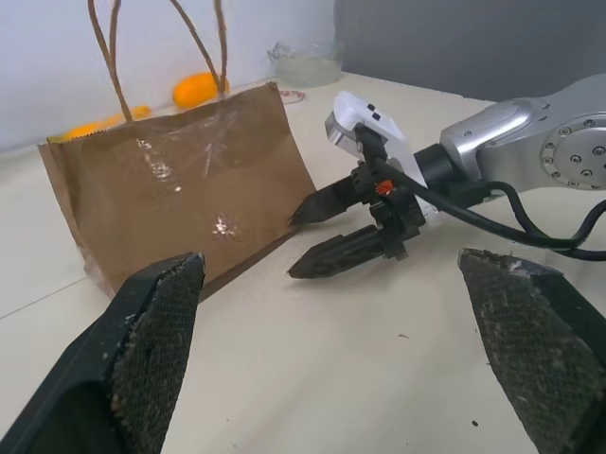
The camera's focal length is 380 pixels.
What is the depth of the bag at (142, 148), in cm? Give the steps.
True size ≈ 18.6 cm
Opposite edges: (51, 183), (279, 98)
Apparent size = √((279 - 51)² + (183 - 98)²) = 243 px
Distance = focal length × true size / apparent size = 380 × 18.6 / 243 = 29.1 cm
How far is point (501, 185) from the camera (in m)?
0.251
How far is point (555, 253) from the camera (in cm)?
29.5
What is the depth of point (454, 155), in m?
0.255
